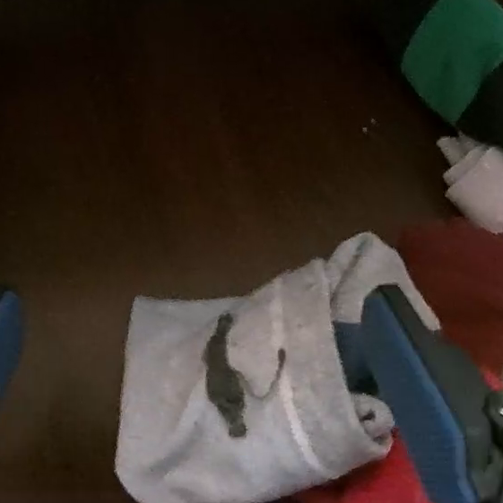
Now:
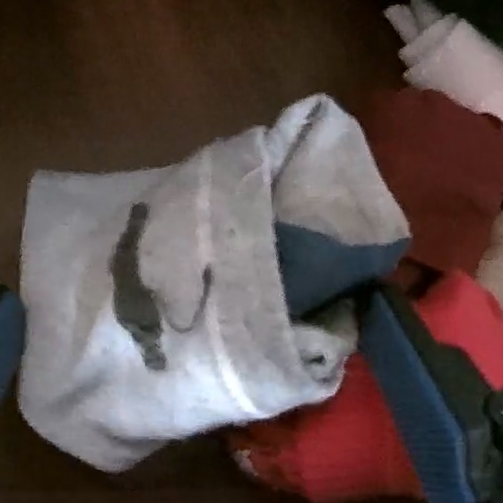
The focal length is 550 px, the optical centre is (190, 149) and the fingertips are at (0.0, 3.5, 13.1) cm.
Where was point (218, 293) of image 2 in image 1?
[289, 368]
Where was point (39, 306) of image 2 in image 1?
[138, 389]
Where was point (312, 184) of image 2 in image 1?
[356, 296]
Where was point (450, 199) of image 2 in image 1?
[476, 306]
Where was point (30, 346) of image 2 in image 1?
[132, 426]
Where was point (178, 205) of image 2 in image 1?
[257, 312]
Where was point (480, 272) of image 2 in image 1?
out of view
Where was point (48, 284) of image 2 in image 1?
[148, 374]
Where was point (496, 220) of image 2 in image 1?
out of view
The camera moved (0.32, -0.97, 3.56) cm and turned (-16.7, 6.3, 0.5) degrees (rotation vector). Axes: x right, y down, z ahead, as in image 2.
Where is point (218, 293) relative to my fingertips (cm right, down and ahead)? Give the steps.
In image 1: (289, 368)
Lens distortion: too large to triangulate
Depth by eye ≈ 9.9 cm
Right of the camera = (x - centre x) × depth / focal length = (218 - 190) × 9.9 / 550 = 0.5 cm
Down from the camera = (y - centre y) × depth / focal length = (293 - 149) × 9.9 / 550 = 2.6 cm
From the fingertips = (right, down, depth) - fingertips = (0.5, 2.6, 9.9) - (0.0, 3.5, 13.1) = (0.5, -0.9, -3.2) cm
Is that point where the fingertips would close? maybe
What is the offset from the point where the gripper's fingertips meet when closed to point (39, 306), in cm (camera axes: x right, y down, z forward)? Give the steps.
In image 1: (138, 389)
Lens distortion: too large to triangulate
Depth by eye ≈ 11.6 cm
Right of the camera ≈ -3.4 cm
Down from the camera ≈ 3.5 cm
From the fingertips = (right, down, depth) - fingertips = (-3.4, 3.5, 11.6) - (0.0, 3.5, 13.1) = (-3.4, 0.0, -1.5) cm
Is that point where the fingertips would close? maybe
